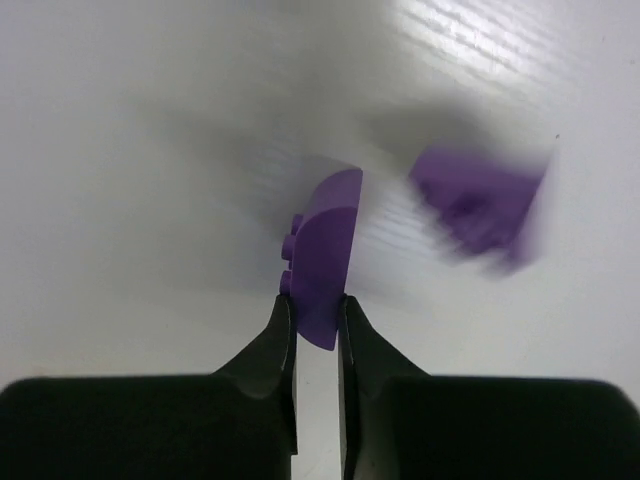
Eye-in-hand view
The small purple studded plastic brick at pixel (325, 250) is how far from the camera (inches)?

5.0 in.

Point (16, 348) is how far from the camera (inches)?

8.3 in.

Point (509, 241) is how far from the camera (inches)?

6.3 in.

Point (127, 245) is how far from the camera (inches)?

6.7 in.

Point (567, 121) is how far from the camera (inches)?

5.2 in.

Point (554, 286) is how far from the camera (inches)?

6.8 in.

